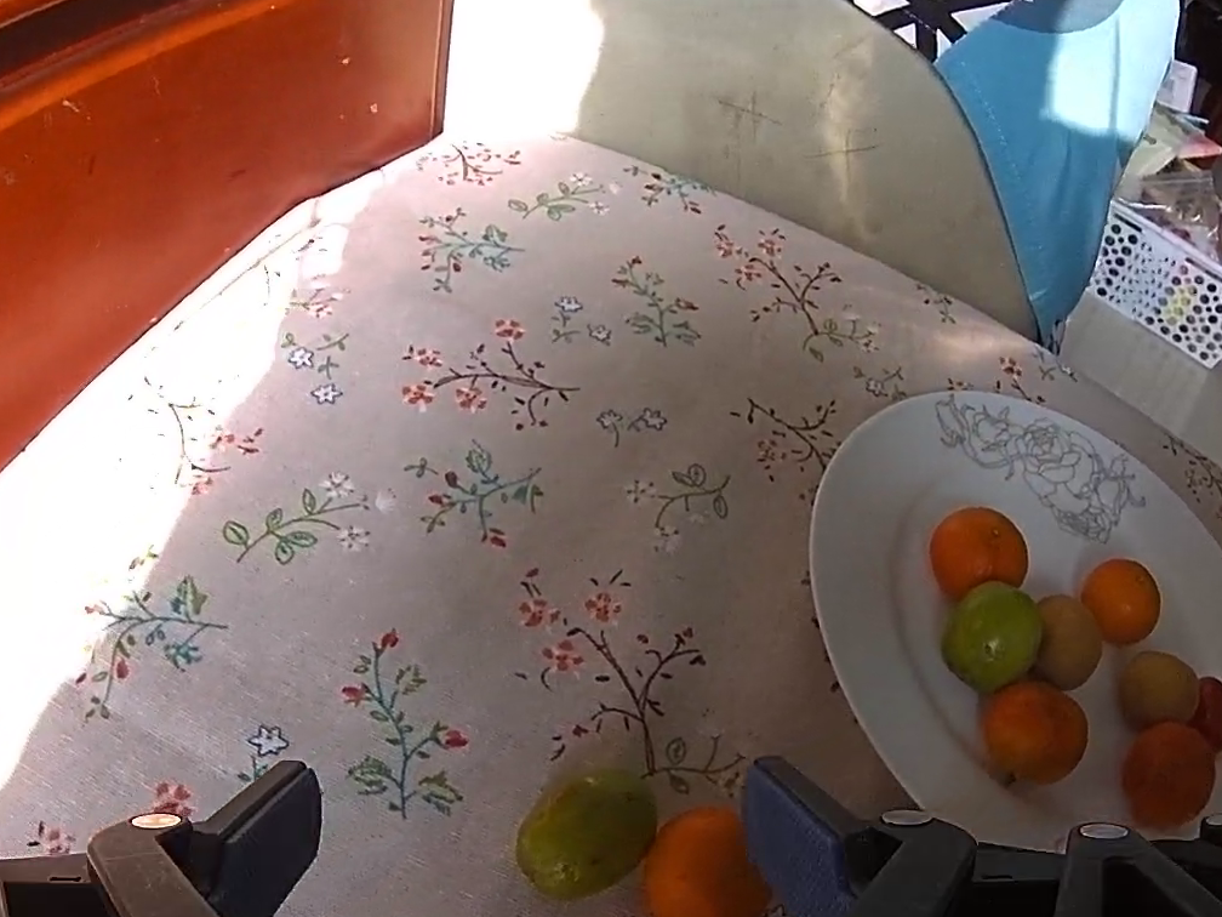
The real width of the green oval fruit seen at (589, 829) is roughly 3 cm.
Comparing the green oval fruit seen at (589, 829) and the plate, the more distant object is the plate.
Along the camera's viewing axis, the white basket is 98 cm out.
